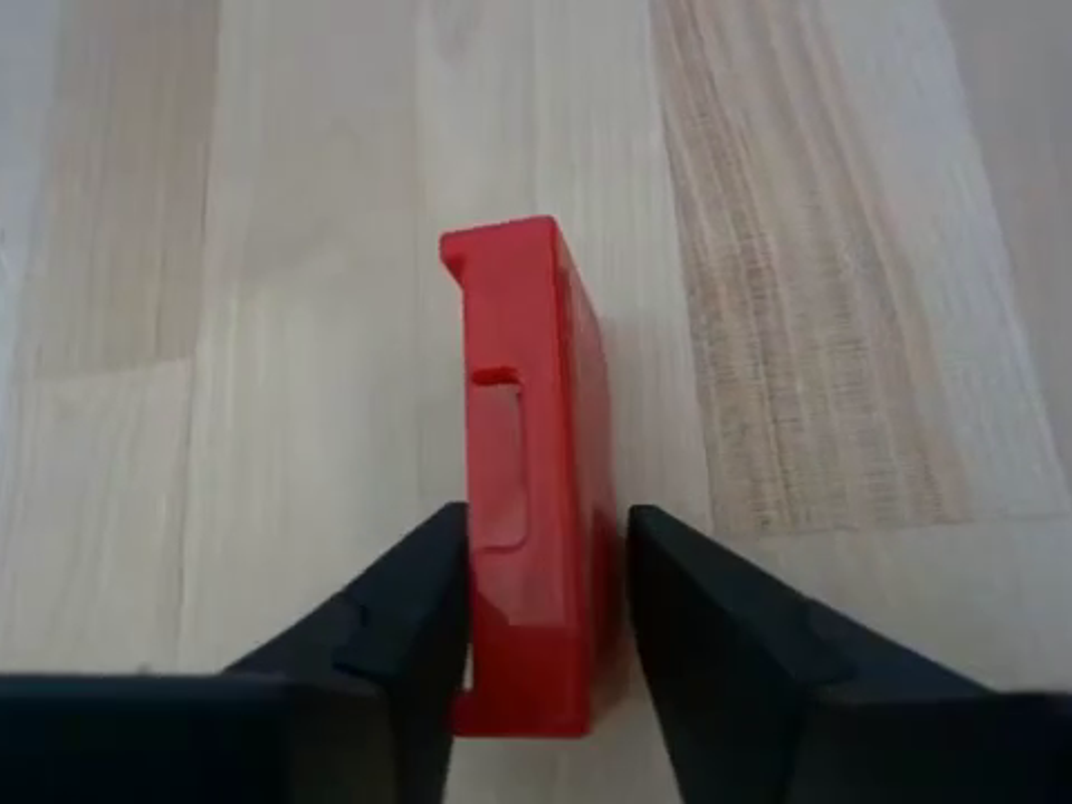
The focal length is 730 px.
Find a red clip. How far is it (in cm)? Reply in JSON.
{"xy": [534, 371], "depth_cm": 8.6}
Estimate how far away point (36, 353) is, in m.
0.155
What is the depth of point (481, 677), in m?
0.082
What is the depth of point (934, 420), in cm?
10.3
